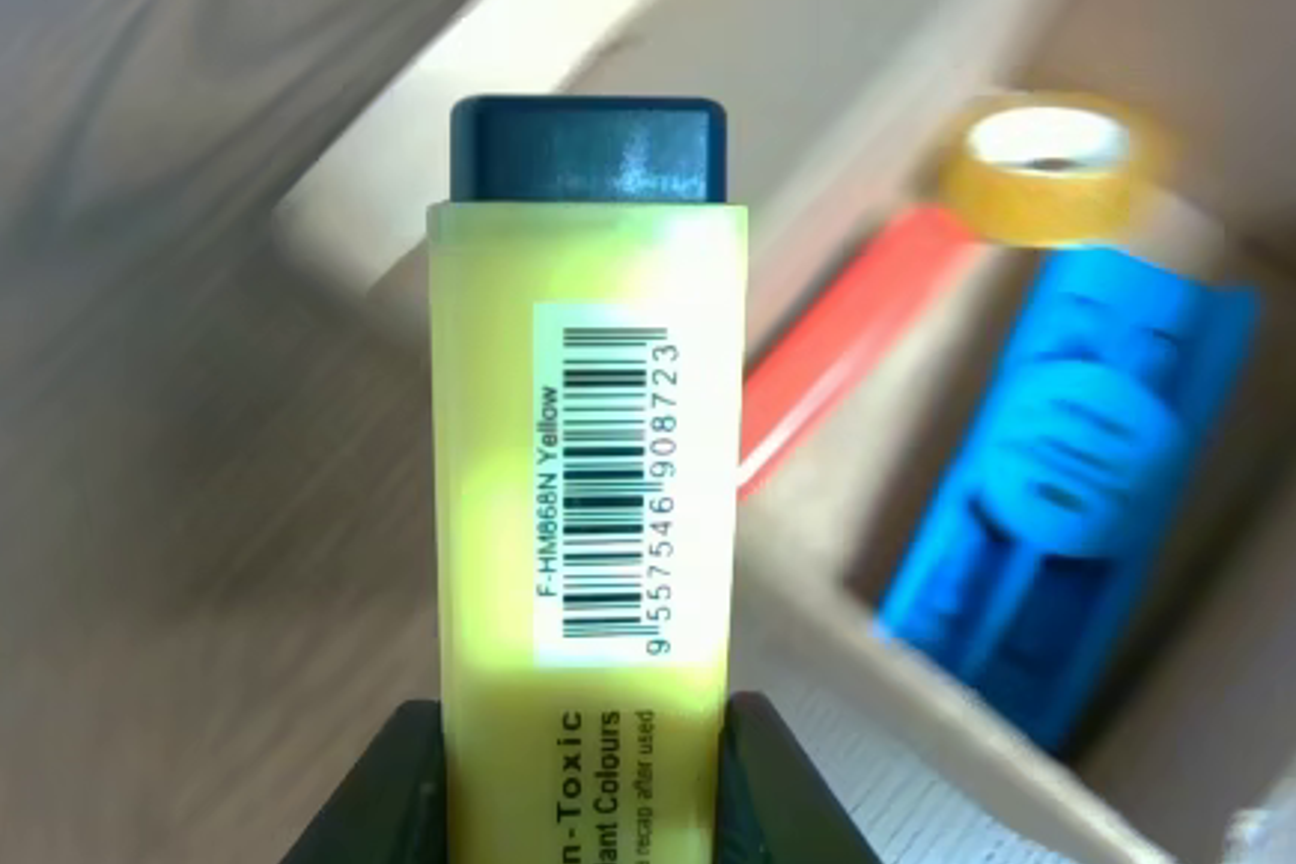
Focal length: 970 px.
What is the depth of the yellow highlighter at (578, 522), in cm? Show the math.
Actual size ~ 2.4 cm
Edge pixels: (439, 522), (731, 522)
Apparent size = 731 - 439 = 292 px
Depth = focal length * actual size / apparent size = 970 * 2.4 / 292 = 8.0 cm
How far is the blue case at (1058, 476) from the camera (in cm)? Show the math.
Actual size ~ 5.4 cm
Edge pixels: (970, 434), (1166, 528)
Apparent size = sqrt((1166 - 970)**2 + (528 - 434)**2) = 217 px
Depth = focal length * actual size / apparent size = 970 * 5.4 / 217 = 24.1 cm
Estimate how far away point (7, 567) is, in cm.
31.0
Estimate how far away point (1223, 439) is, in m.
0.279
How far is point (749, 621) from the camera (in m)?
0.282
